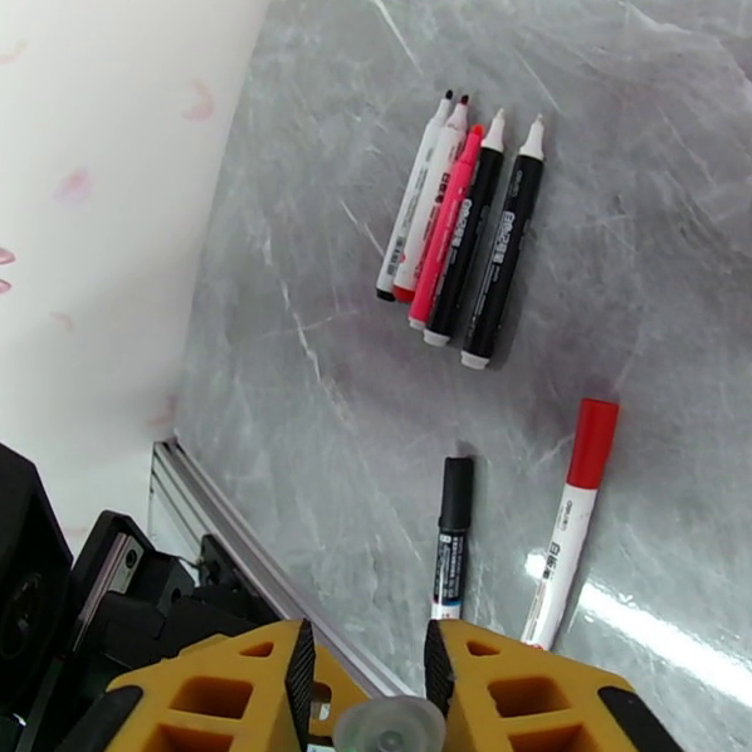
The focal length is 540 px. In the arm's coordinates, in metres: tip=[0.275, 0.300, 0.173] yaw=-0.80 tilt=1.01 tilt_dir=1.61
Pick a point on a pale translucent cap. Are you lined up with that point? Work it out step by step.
Pale translucent cap: at (385, 724)
Where the gripper would land, going straight down: (665, 520)
Error right in the picture ≈ 0.020 m, ignoring height (the point only appears left of the landing spot because of the viewpoint)
Error up in the picture ≈ -0.005 m
Picture right, in the arm's axes = (cos(yaw), sin(yaw)) = (cos(-0.80), sin(-0.80)) = (0.697, -0.717)
Picture up, in the arm's axes = (-sin(yaw), cos(yaw)) = (0.717, 0.697)
Move = error right · picture right + error up · picture up = 0.020 · (0.697, -0.717) + (-0.005) · (0.717, 0.697) = (0.010, -0.018) m
Goal = tip + move = (0.275, 0.300) + (0.010, -0.018) = (0.285, 0.282) m
Distance to move = √(0.010² + (-0.018)²) = 0.021 m
Lined up (within 0.02 m)? 0.021 ≥ 0.02, so no
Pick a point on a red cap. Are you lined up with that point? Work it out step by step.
Red cap: at (597, 416)
Where the gripper would land, going straight down: (665, 520)
Error right in the picture ≈ -0.028 m
Error up in the picture ≈ 0.046 m
Picture right, in the arm's axes = (cos(yaw), sin(yaw)) = (cos(-0.80), sin(-0.80)) = (0.697, -0.717)
Picture up, in the arm's axes = (-sin(yaw), cos(yaw)) = (0.717, 0.697)
Move = error right · picture right + error up · picture up = -0.028 · (0.697, -0.717) + 0.046 · (0.717, 0.697) = (0.013, 0.052) m
Goal = tip + move = (0.275, 0.300) + (0.013, 0.052) = (0.288, 0.352) m
Distance to move = √(0.013² + 0.052²) = 0.054 m
Lined up (within 0.02 m)? 0.054 ≥ 0.02, so no
